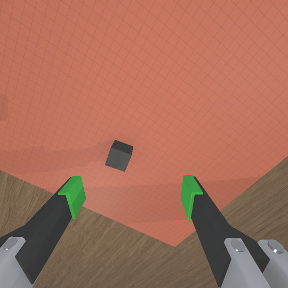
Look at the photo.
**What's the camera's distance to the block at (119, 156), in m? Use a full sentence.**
Looking through the camera, the block at (119, 156) is about 0.174 metres away.

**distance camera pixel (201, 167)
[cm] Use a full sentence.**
From the lens, pixel (201, 167) is about 21.8 centimetres away.

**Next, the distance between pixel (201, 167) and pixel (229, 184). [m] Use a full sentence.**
Pixel (229, 184) lies at a distance from pixel (201, 167) of about 0.064 metres.

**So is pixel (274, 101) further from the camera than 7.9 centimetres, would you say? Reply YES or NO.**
YES

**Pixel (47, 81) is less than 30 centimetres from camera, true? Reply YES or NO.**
YES

